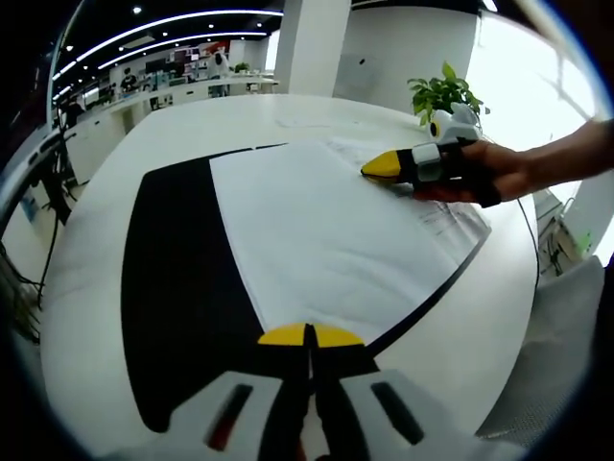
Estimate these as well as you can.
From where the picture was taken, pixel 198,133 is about 35.1 centimeters away.
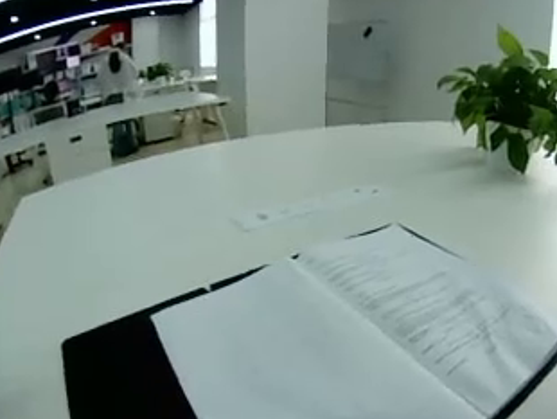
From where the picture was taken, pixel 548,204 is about 67.6 centimeters away.
